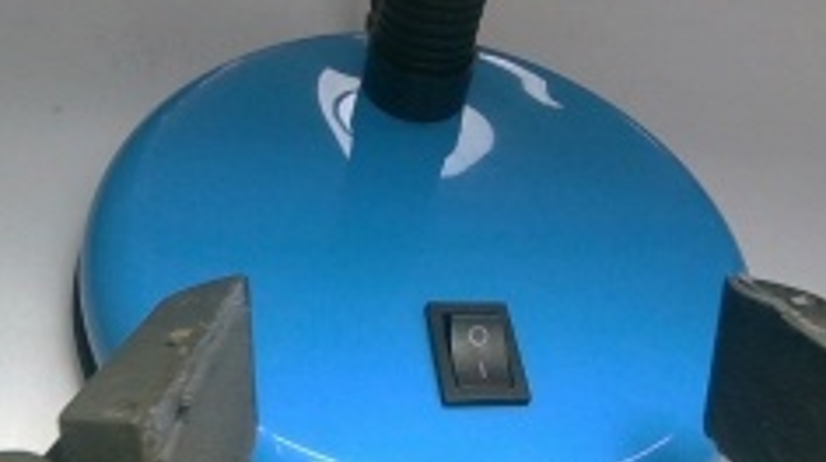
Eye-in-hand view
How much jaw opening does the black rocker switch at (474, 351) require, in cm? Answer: 1.5 centimeters
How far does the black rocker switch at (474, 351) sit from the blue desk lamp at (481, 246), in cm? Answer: 2.7 centimeters
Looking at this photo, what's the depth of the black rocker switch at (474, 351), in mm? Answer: 133 millimeters
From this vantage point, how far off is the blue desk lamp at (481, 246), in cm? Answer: 15.0 centimeters
